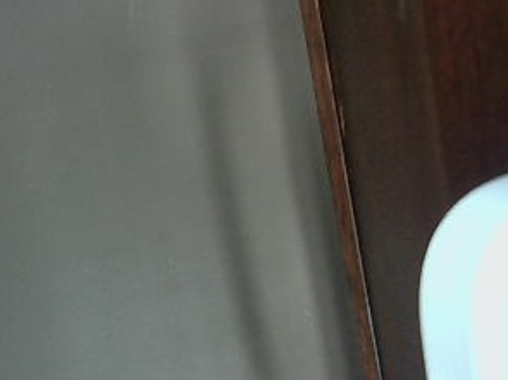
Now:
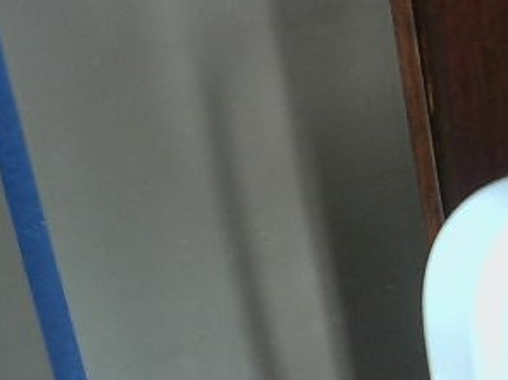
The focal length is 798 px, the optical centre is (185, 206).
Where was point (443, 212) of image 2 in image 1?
[355, 238]
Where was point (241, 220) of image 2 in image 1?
[147, 248]
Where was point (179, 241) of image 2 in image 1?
[81, 270]
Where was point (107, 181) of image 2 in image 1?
[3, 209]
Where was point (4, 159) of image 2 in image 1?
out of view
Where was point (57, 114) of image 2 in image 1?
out of view
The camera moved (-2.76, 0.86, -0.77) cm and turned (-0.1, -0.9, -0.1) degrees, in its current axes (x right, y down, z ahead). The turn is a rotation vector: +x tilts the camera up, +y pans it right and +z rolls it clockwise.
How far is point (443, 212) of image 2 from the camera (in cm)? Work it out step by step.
In image 1: (355, 238)
Lens distortion: small
Without the rotation = (355, 238) rotated by (0.1, 0.9, 0.1) degrees = (368, 237)
Parallax in x = 368 − 443 = -75 px
Pixels from centre = 368 − 185 = 183 px
Depth = (focal length × move right − pixels from centre × move ahead) / parallax = (798 × (-2.76) − 183 × (-0.77)) / (-75) = (-2202.48 − (-140.91)) / (-75) = -2061.57 / (-75) = 27.5 cm
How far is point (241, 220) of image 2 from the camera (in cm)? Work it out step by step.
In image 1: (147, 248)
Lens distortion: small
Without the rotation = (147, 248) rotated by (0.1, 0.9, 0.1) degrees = (159, 247)
Parallax in x = 159 − 241 = -82 px
Pixels from centre = 159 − 185 = -26 px
Depth = (focal length × move right − pixels from centre × move ahead) / parallax = (798 × (-2.76) − (-26) × (-0.77)) / (-82) = (-2202.48 − 20.02) / (-82) = -2222.5 / (-82) = 27.1 cm
